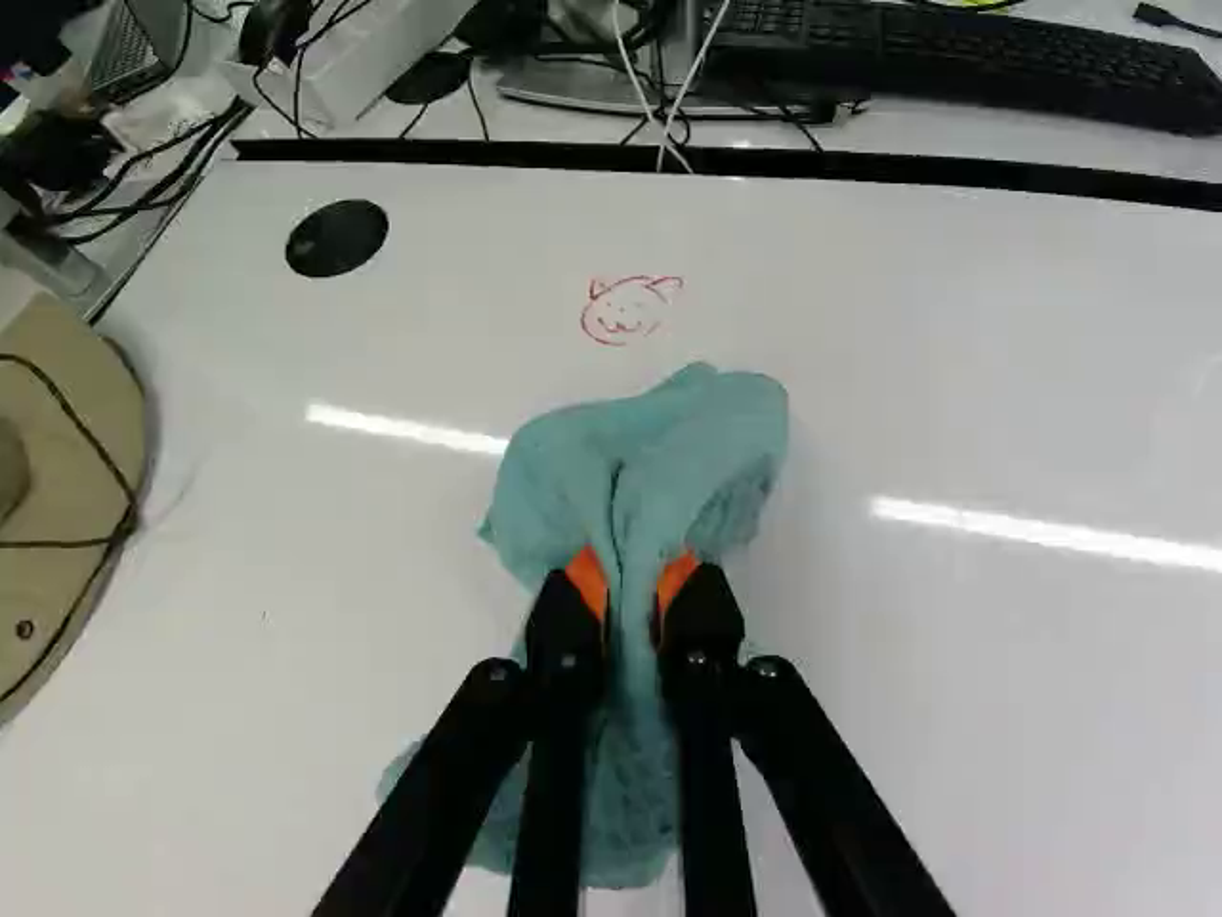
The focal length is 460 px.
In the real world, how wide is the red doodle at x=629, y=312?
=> 2.5 inches
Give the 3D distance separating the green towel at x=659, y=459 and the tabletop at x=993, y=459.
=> 9.3 inches
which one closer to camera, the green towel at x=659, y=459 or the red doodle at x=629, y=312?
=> The green towel
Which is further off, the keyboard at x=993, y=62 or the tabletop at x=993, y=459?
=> The keyboard
